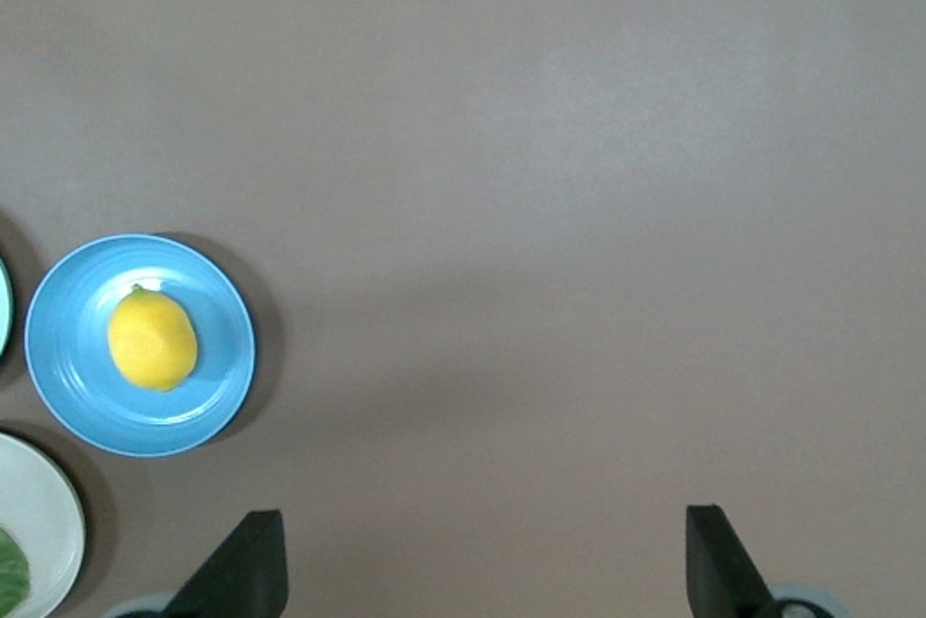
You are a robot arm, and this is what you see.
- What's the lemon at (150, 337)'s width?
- approximately 7.9 cm
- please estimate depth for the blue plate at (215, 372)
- approximately 60.5 cm
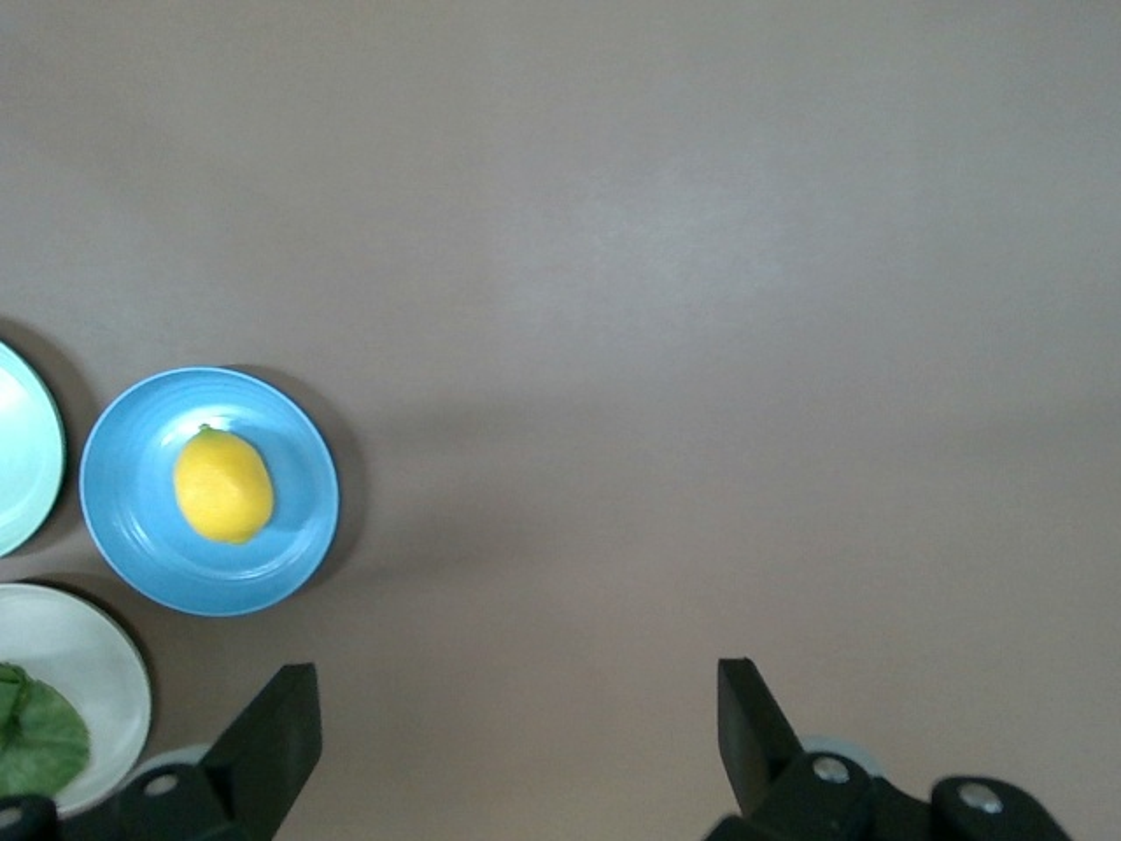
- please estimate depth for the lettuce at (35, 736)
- approximately 55.4 cm
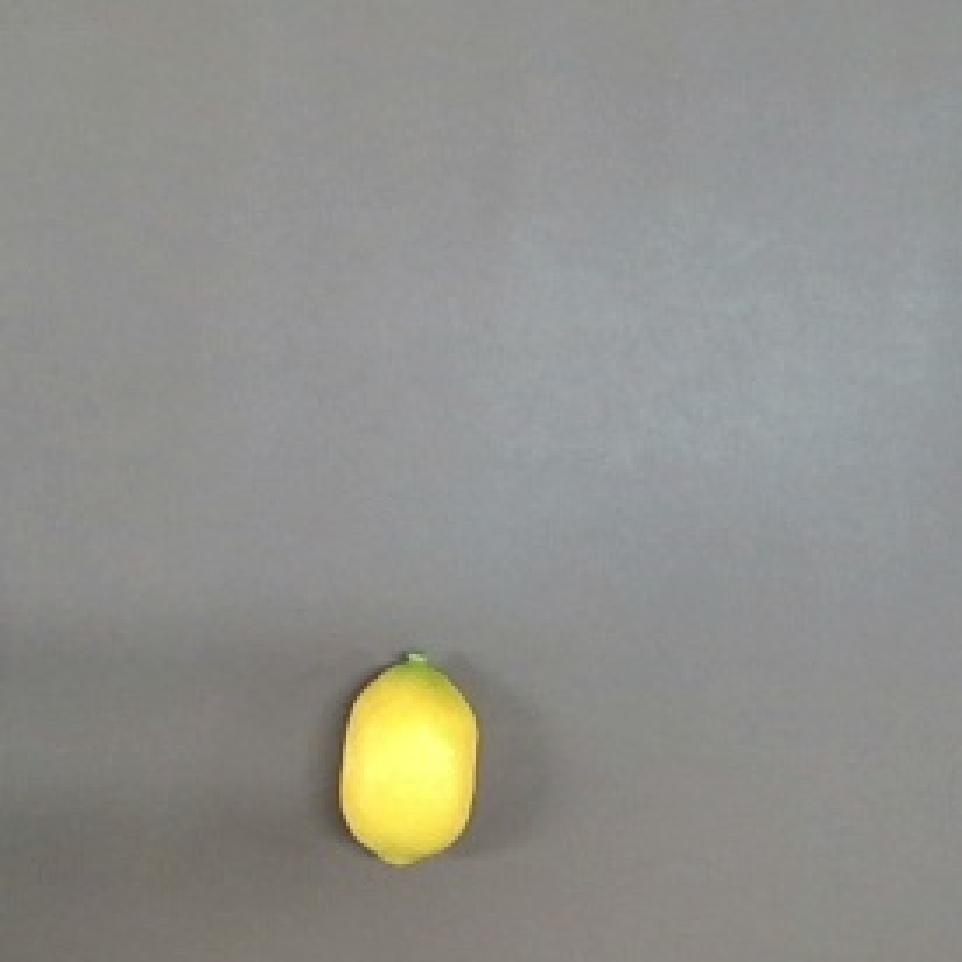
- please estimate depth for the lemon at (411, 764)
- approximately 56.6 cm
